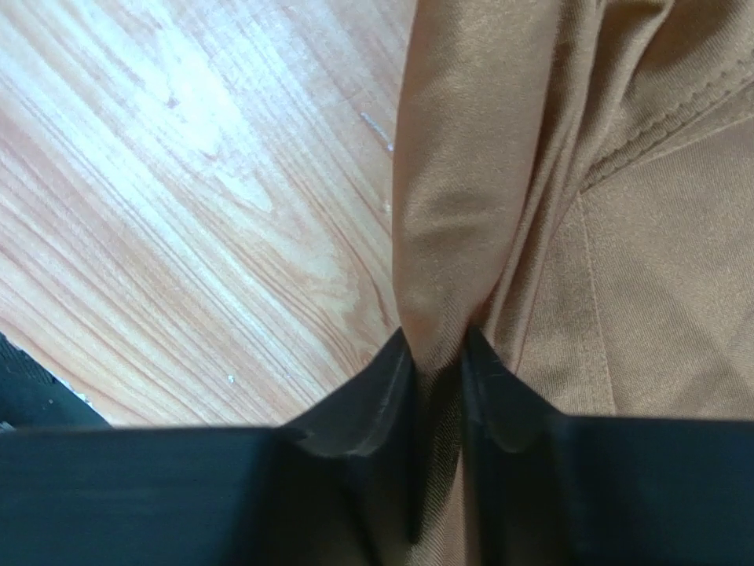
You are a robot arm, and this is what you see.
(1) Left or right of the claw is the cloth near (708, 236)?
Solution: Right, no doubt.
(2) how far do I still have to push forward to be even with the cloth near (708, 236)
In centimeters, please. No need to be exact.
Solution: 3 cm or so.
